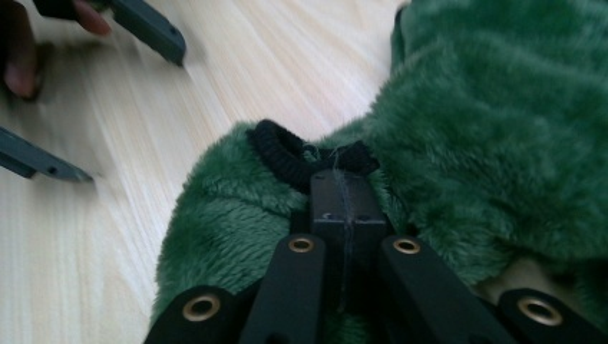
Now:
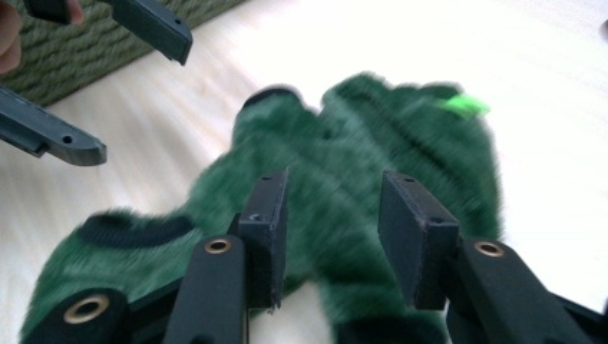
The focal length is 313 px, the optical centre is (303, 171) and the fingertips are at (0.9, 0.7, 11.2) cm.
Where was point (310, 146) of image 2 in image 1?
[563, 48]
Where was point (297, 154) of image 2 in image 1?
[543, 58]
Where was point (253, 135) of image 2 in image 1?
[450, 34]
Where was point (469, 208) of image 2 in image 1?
out of view
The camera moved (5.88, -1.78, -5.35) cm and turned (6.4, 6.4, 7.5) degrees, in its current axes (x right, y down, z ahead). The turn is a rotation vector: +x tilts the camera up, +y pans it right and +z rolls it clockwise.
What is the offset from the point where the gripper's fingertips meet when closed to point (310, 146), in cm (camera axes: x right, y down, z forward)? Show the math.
Same point in image 1: (563, 48)
Lens distortion: small
Without the rotation = (563, 48) rotated by (-6.4, -6.4, -7.5) degrees = (487, 68)
Shift in x = 487 - 310 = 177 px
Pixels from centre = 487 - 303 = 184 px
Depth = (focal length * move right - pixels from centre * move ahead) / shift = (313 * 5.88 - 184 * (-5.35)) / 177 = (1840.44 - (-984.4)) / 177 = 2824.84 / 177 = 16.0 cm
Right of the camera = (x - centre x) * depth / focal length = (310 - 303) * 16.0 / 313 = 0.4 cm
Down from the camera = (y - centre y) * depth / focal length = (146 - 171) * 16.0 / 313 = -1.3 cm
From the fingertips = (right, down, depth) - fingertips = (0.4, -1.3, 16.0) - (0.9, 0.7, 11.2) = (-0.5, -2.0, 4.8) cm
Between the fingers? no
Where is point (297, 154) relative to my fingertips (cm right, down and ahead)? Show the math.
Same point in image 1: (543, 58)
Lens distortion: small
Without the rotation = (543, 58) rotated by (-6.4, -6.4, -7.5) degrees = (472, 78)
Shift in x = 472 - 297 = 175 px
Pixels from centre = 472 - 303 = 169 px
Depth = (focal length * move right - pixels from centre * move ahead) / shift = (313 * 5.88 - 169 * (-5.35)) / 175 = (1840.44 - (-904.15)) / 175 = 2744.59 / 175 = 15.7 cm
Right of the camera = (x - centre x) * depth / focal length = (297 - 303) * 15.7 / 313 = -0.3 cm
Down from the camera = (y - centre y) * depth / focal length = (154 - 171) * 15.7 / 313 = -0.9 cm
From the fingertips = (right, down, depth) - fingertips = (-0.3, -0.9, 15.7) - (0.9, 0.7, 11.2) = (-1.2, -1.6, 4.5) cm
Between the fingers? no
